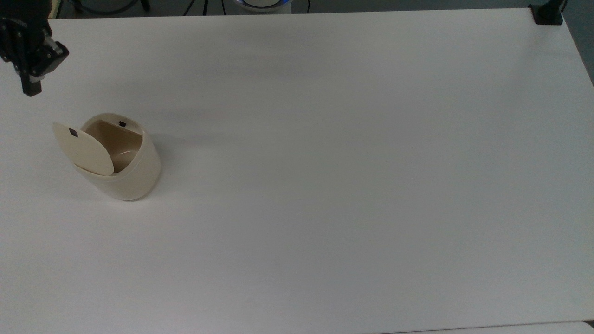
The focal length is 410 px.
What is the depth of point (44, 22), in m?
0.535
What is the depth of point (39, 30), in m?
0.532
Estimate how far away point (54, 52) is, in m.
0.544
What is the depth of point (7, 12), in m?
0.501
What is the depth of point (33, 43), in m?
0.544
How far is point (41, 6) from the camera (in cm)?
52.0
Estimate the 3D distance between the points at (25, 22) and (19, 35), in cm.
2.0
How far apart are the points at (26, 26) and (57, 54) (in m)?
0.048
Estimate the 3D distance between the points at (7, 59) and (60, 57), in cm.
8.7
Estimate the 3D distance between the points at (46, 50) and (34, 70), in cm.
4.0
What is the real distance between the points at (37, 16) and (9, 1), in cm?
3.3
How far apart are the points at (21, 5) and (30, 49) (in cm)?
6.7
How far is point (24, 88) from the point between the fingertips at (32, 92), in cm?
1.5
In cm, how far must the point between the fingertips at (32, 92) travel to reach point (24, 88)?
1.5
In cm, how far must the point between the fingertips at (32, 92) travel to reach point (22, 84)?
2.0
